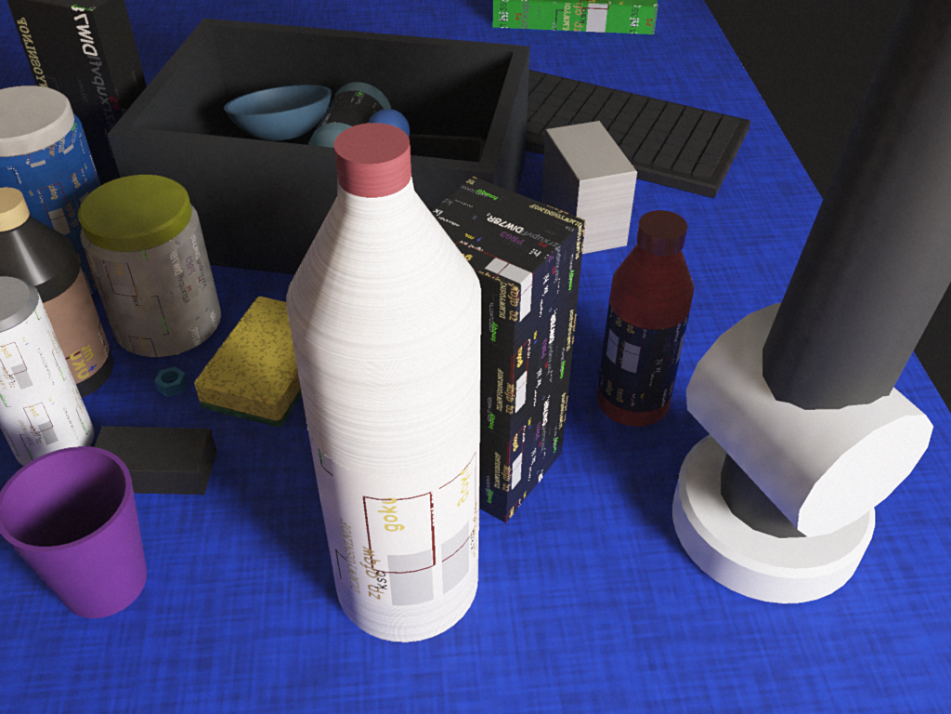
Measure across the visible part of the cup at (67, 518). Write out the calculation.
Actual size: about 10.0 cm
Opposite edges: (56, 450), (84, 616)
Size in pixels = sqrt((84 - 56)^2 + (616 - 450)^2) = 168 px
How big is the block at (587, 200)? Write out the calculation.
Actual size: about 11.3 cm
Opposite edges: (584, 253), (592, 122)
Size in pixels = sqrt((592 - 584)^2 + (253 - 122)^2) = 131 px
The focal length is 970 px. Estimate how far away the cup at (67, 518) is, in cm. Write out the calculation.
Depth = focal length * actual size / size in pixels = 970 * 10.0 / 168 = 57.7 cm
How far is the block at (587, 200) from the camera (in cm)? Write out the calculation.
Depth = focal length * actual size / size in pixels = 970 * 11.3 / 131 = 83.7 cm
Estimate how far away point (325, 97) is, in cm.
81.6
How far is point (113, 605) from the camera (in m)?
0.58
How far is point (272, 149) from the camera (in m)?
0.73
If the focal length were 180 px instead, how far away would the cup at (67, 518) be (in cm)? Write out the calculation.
Depth = focal length * actual size / size in pixels = 180 * 10.0 / 168 = 10.7 cm
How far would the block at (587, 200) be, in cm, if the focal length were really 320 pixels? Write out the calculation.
Depth = focal length * actual size / size in pixels = 320 * 11.3 / 131 = 27.6 cm
